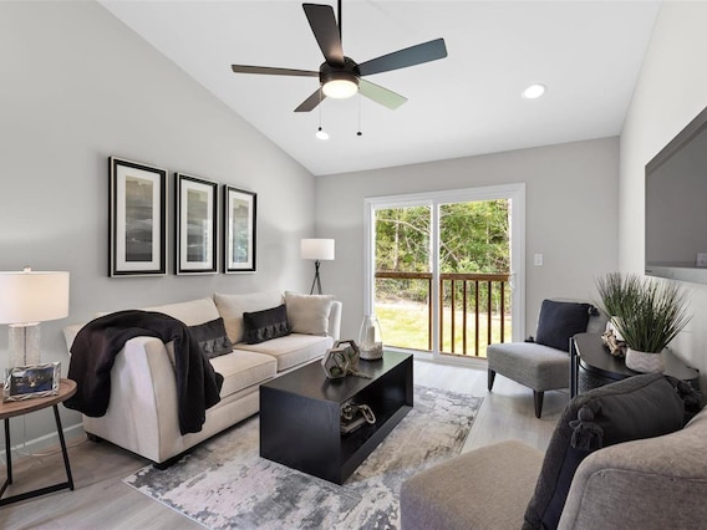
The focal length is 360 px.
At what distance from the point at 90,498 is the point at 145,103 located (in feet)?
8.80

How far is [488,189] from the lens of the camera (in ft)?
12.7

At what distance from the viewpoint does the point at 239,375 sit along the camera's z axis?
250cm

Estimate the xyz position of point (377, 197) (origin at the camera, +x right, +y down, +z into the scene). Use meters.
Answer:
(0.30, -0.84, 4.49)

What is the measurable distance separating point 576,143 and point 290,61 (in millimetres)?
2771

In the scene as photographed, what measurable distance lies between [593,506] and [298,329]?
323 centimetres

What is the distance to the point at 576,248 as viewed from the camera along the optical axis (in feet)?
11.6

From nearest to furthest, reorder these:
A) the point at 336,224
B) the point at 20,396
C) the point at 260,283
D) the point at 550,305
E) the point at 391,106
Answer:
1. the point at 20,396
2. the point at 391,106
3. the point at 550,305
4. the point at 260,283
5. the point at 336,224

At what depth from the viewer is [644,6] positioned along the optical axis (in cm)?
215

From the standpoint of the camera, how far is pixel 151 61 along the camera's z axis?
2.85m

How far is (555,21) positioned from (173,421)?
331 cm

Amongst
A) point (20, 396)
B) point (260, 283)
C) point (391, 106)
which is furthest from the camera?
point (260, 283)

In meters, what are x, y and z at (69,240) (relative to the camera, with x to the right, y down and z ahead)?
(-1.93, -0.16, 2.40)

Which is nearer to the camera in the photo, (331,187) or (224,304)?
(224,304)

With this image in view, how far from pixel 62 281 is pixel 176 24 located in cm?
200

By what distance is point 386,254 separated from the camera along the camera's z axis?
14.9ft

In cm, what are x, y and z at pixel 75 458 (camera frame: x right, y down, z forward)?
(-167, 116, 213)

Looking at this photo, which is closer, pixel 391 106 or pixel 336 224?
pixel 391 106

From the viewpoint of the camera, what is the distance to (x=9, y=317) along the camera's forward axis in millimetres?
1729

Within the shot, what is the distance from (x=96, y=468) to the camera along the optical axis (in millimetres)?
2028

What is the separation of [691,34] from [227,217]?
342cm

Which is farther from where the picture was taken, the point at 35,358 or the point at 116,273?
the point at 116,273

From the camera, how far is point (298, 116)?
3515mm
